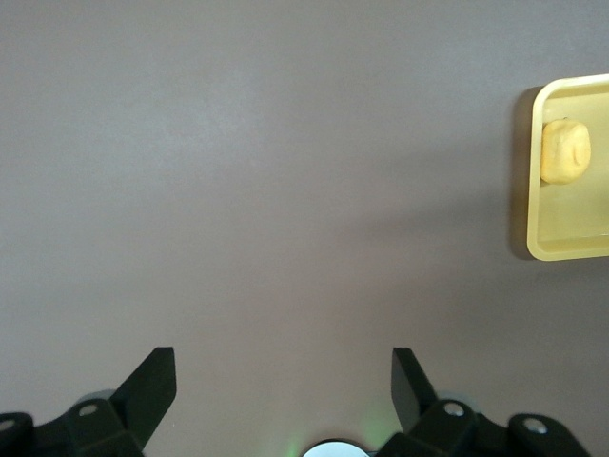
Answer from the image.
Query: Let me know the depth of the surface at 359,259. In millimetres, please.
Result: I'd say 581 mm.
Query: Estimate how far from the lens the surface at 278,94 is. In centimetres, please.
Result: Approximately 52.9 cm.
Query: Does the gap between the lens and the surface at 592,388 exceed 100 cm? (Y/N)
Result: N
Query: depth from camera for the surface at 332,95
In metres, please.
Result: Estimated at 0.527 m.
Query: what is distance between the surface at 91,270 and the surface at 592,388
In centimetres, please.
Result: ~85.9 cm
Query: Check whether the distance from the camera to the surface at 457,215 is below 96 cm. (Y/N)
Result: Y
